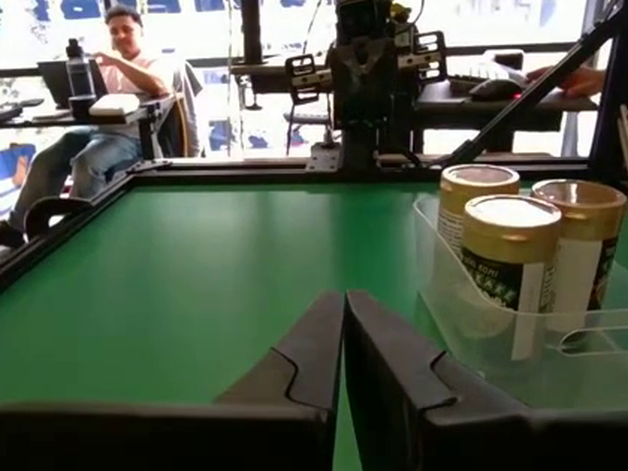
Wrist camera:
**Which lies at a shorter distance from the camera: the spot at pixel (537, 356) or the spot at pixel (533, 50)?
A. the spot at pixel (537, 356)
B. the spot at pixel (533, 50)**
A

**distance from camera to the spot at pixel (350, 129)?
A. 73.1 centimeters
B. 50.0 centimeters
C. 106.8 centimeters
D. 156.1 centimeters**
A

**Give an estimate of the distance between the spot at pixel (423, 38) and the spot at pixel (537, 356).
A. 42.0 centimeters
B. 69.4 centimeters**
A

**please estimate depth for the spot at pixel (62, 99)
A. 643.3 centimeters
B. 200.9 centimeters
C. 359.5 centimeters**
B

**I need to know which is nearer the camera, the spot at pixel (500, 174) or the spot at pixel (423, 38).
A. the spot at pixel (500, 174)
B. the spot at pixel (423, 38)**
A

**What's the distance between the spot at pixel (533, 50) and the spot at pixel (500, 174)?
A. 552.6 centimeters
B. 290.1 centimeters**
B

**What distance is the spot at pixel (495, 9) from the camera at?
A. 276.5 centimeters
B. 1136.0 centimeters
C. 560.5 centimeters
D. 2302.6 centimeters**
A

